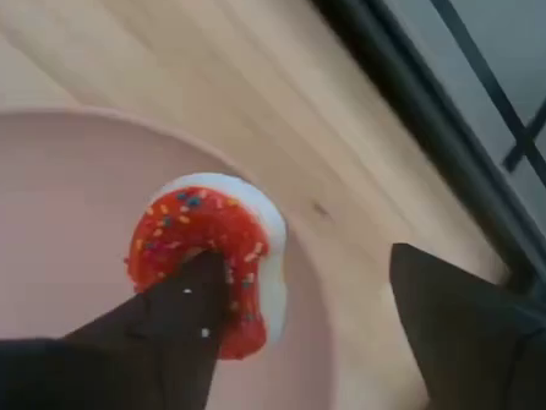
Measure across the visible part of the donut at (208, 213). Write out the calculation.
Real size: about 4.7 cm
Opposite edges: (150, 203), (284, 310)
Size in the image = sqrt((284 - 150)^2 + (310 - 203)^2) = 171 px
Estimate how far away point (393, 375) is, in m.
0.20
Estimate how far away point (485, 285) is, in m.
0.08
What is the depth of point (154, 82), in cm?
15.3
